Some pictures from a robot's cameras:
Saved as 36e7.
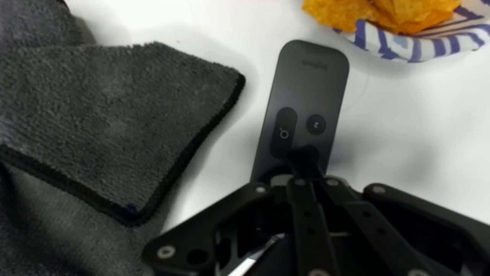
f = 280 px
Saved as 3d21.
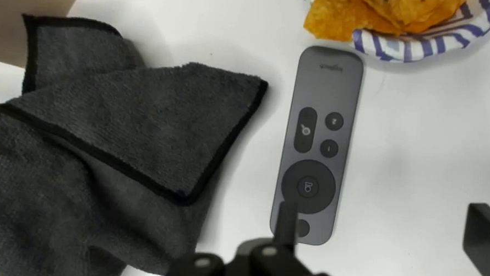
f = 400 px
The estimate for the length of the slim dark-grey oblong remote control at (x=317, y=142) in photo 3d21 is 14.2cm.
